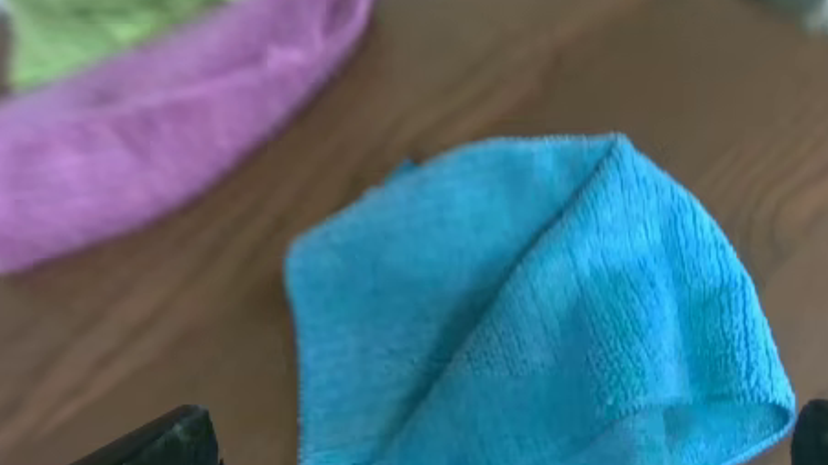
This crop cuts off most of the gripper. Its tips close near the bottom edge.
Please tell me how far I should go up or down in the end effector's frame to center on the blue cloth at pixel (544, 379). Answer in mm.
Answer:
The up/down move of the end effector in its own frame that lines it up with the blue cloth at pixel (544, 379) is 91 mm down.
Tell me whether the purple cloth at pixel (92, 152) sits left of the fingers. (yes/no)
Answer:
yes
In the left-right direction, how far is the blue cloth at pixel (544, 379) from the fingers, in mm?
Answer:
I'd say 20 mm right.
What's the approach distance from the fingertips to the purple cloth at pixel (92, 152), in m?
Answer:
Roughly 0.216 m.
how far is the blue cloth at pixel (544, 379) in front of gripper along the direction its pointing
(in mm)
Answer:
The blue cloth at pixel (544, 379) is 134 mm ahead.
